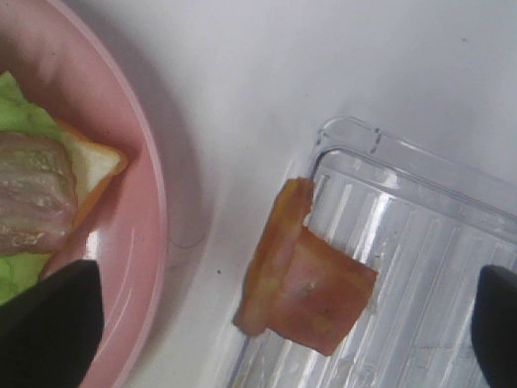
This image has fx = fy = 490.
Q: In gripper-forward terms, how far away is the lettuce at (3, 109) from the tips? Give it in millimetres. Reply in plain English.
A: In the pointing direction, the distance still to close between the jaws and the lettuce at (3, 109) is 71 millimetres.
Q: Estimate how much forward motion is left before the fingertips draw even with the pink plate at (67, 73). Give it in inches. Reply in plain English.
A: For the fingertips to be even with the pink plate at (67, 73), the arm must advance 3.8 inches.
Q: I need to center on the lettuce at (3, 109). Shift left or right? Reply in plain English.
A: Relative to the end effector, the lettuce at (3, 109) falls on the left.
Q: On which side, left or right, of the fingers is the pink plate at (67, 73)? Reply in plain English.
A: To line up with the pink plate at (67, 73), the gripper must shift left.
